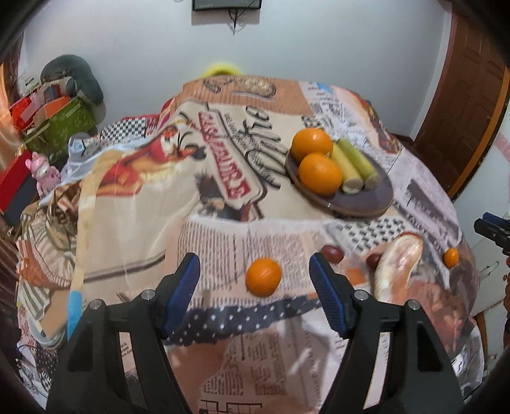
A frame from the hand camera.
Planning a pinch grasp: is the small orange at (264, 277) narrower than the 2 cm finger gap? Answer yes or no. No
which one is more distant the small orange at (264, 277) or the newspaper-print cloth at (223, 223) newspaper-print cloth
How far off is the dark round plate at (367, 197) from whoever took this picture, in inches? 11.0
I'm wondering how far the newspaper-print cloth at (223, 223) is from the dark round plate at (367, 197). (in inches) 8.9
